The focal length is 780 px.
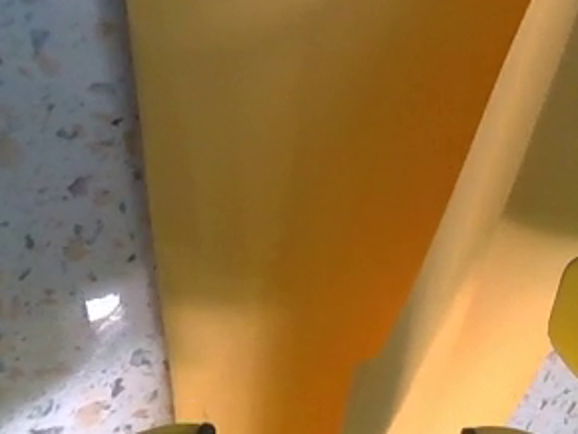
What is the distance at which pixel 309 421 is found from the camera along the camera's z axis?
13.3cm

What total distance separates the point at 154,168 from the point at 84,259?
0.01 m

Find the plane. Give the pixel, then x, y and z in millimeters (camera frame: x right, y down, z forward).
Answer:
(347, 60), at (9, -23, 114)

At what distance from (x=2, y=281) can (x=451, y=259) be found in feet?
0.26

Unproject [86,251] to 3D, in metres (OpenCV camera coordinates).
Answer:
(-0.026, 0.004, 0.101)

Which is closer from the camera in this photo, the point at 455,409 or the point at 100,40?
the point at 100,40

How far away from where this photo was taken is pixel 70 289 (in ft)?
0.33

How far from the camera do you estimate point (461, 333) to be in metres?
0.15

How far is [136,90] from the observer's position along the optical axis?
0.10 meters

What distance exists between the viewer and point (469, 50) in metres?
0.13

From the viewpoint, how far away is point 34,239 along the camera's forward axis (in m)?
0.10

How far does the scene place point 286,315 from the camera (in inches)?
4.82

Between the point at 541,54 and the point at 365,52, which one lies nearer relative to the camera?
the point at 365,52

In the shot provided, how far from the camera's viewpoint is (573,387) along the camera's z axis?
0.18m

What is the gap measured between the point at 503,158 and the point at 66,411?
8.5 centimetres

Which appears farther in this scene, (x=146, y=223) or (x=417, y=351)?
(x=417, y=351)

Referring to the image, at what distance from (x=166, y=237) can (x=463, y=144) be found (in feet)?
0.18

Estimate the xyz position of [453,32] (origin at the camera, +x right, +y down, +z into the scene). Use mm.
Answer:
(27, -30, 123)
